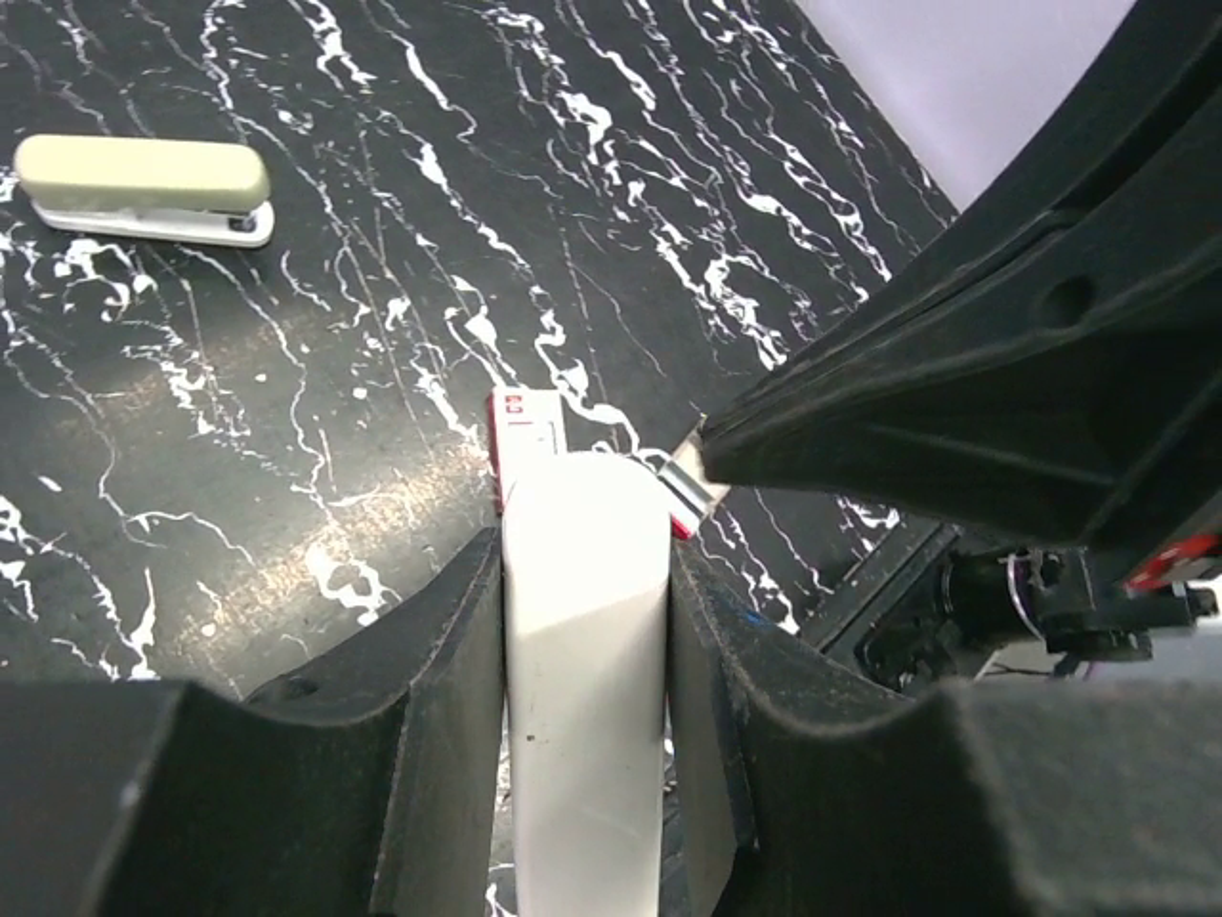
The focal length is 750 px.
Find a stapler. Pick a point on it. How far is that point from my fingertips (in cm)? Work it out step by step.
Where the fingertips would meet: pixel (587, 556), depth: about 14.9 cm
Stapler: pixel (197, 191), depth: about 34.9 cm
Ahead = object depth - fingertip depth = 34.9 - 14.9 = 20.0 cm
Right of the fingertips: about -18.6 cm
Down from the fingertips: about -14.6 cm
Straight-line distance = sqrt(ahead^2 + right^2 + down^2) = sqrt(20.0^2 + (-18.6)^2 + (-14.6)^2) = 31.0 cm
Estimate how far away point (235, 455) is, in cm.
36.4
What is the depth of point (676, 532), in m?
0.433
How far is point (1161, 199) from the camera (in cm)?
10.1
